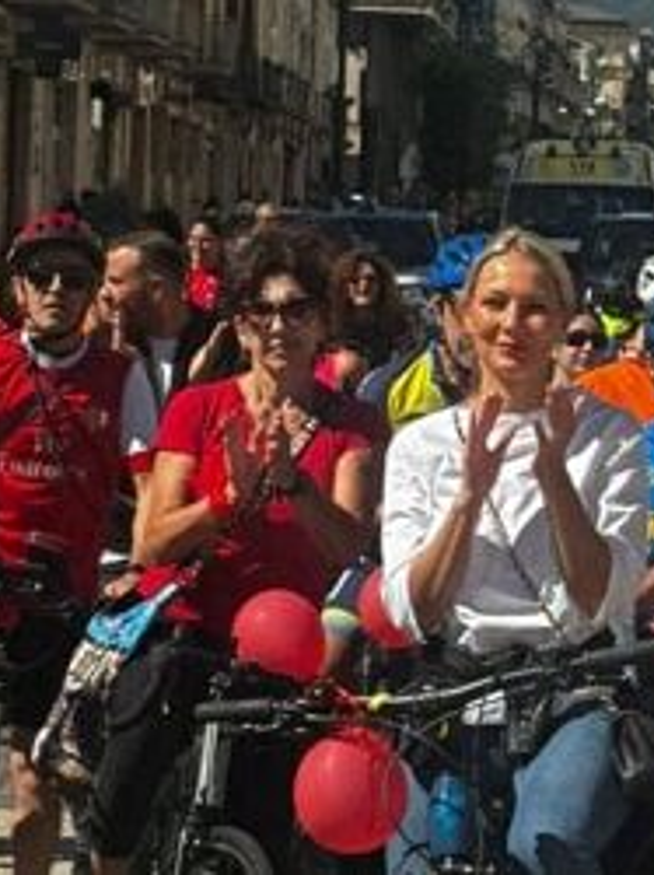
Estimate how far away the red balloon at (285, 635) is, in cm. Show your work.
Edges: (230, 634), (326, 634)
Physical size ≈ 17.4 cm
Size in the image = 326 − 230 = 96 px
Focal length ≈ 3540 px
Distance from the camera = focal length × physical size / size in the image = 3540 × 17.4 / 96 = 641.6 cm
